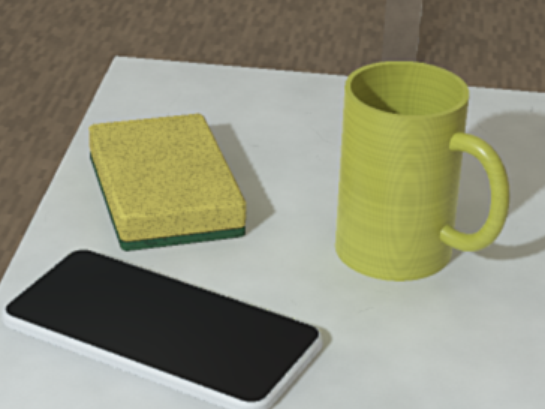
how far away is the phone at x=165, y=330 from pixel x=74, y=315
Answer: 2.0 inches
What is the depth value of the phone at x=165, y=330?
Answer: 30.3 inches
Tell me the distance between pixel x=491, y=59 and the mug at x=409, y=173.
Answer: 73.5 inches
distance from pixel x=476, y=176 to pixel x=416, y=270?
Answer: 5.0 inches
